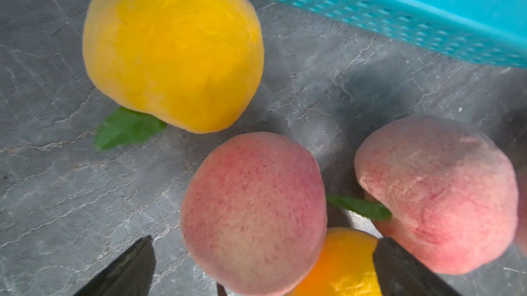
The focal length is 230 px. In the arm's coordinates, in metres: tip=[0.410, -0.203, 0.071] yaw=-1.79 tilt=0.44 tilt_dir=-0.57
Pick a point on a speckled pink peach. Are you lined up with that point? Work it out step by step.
Speckled pink peach: at (253, 215)
Spot straight below the gripper: (263, 247)
Error right in the image ≈ -0.005 m
Error up in the image ≈ 0.016 m
Image right, in the arm's axes = (cos(yaw), sin(yaw)) = (cos(-1.79), sin(-1.79)) = (-0.217, -0.976)
Image up, in the arm's axes = (-sin(yaw), cos(yaw)) = (0.976, -0.217)
Move = error right · image right + error up · image up = -0.005 · (-0.217, -0.976) + 0.016 · (0.976, -0.217) = (0.017, 0.001) m
Goal = tip + move = (0.410, -0.203) + (0.017, 0.001) = (0.427, -0.202) m
Length of the move = √(0.017² + 0.001²) = 0.017 m
Lined up (within 0.02 m)? 0.017 < 0.02, so yes
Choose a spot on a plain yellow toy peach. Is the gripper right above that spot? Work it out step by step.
Plain yellow toy peach: at (172, 38)
Spot straight below the gripper: (263, 247)
Error right in the image ≈ -0.034 m
Error up in the image ≈ 0.078 m
Image right, in the arm's axes = (cos(yaw), sin(yaw)) = (cos(-1.79), sin(-1.79)) = (-0.217, -0.976)
Image up, in the arm's axes = (-sin(yaw), cos(yaw)) = (0.976, -0.217)
Move = error right · image right + error up · image up = -0.034 · (-0.217, -0.976) + 0.078 · (0.976, -0.217) = (0.084, 0.016) m
Goal = tip + move = (0.410, -0.203) + (0.084, 0.016) = (0.494, -0.187) m
Length of the move = √(0.084² + 0.016²) = 0.086 m
Lined up (within 0.02 m)? 0.086 ≥ 0.02, so no
